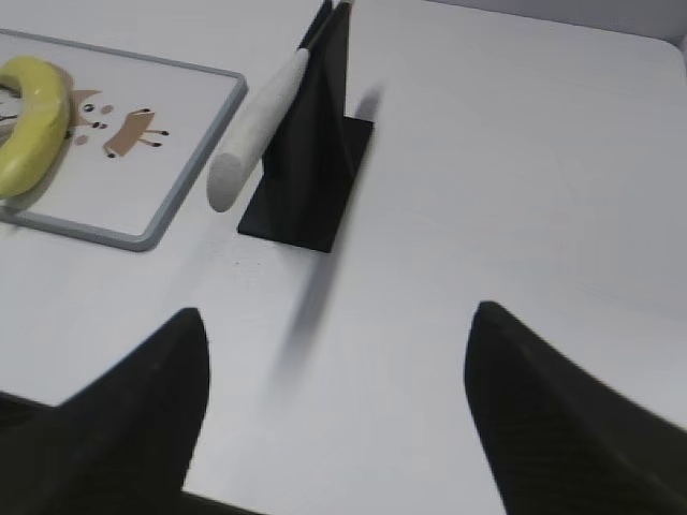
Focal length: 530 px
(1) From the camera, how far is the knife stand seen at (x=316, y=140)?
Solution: about 399 mm
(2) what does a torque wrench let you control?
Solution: How tightly a fastener is turned.
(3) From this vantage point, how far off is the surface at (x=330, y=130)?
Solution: about 415 mm
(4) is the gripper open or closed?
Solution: It's open, with a wide gap between the two fingers.
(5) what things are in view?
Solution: A yellow banana on a white tray with a grey rim, a black stand with a pale long object against it, and two dark gripper fingers over a white table.
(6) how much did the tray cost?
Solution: Can't tell from a photo.
